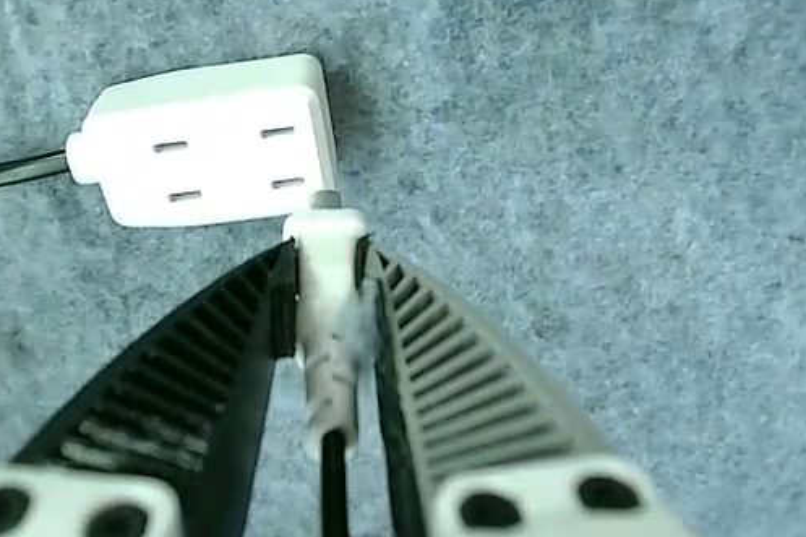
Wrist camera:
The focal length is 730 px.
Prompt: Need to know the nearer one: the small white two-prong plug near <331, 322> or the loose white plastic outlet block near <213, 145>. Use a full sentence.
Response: For the small white two-prong plug near <331, 322> versus the loose white plastic outlet block near <213, 145>, closer to the camera is the small white two-prong plug.

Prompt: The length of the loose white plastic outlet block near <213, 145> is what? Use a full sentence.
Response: The span of the loose white plastic outlet block near <213, 145> along its longest direction is 5.6 centimeters.

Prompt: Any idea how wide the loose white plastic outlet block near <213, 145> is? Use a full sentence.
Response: The true width of the loose white plastic outlet block near <213, 145> is 3.3 centimeters.

